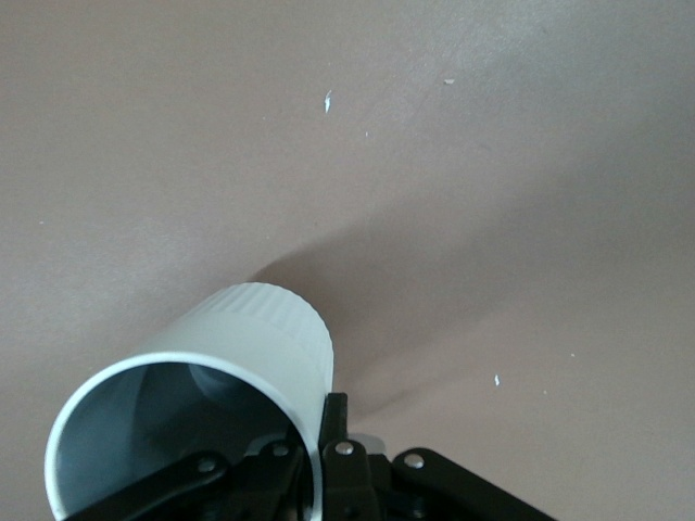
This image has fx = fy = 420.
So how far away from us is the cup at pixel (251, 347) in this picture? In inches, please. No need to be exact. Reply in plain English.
Roughly 5 inches from the viewpoint.
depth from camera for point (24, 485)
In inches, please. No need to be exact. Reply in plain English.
That's 10 inches.
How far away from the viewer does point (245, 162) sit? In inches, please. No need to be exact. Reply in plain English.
Close to 9 inches.
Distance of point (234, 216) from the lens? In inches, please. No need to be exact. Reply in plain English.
It's 9 inches away.
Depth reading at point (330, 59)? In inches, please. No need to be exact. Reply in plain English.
8 inches from the camera.
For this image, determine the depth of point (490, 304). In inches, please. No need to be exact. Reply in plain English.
Roughly 9 inches from the viewpoint.
